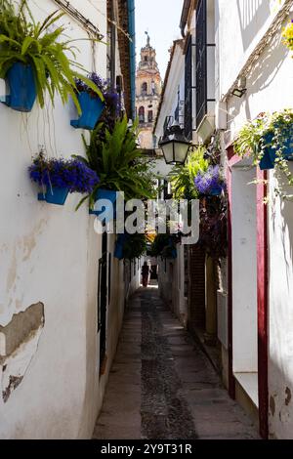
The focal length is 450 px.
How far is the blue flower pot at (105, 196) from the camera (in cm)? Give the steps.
Opposite edges: (113, 190), (113, 219)
Actual size ≈ 29.7 cm
Apparent size = 219 - 190 = 29 px
Distance from the camera = focal length · actual size / apparent size = 450 · 29.7 / 29 = 460.9 cm
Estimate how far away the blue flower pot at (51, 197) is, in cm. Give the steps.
Opposite edges: (37, 194), (67, 196)
Actual size ≈ 22.0 cm
Apparent size = √((67 - 37)² + (196 - 194)²) = 30 px
Distance from the camera = focal length · actual size / apparent size = 450 · 22.0 / 30 = 330.0 cm
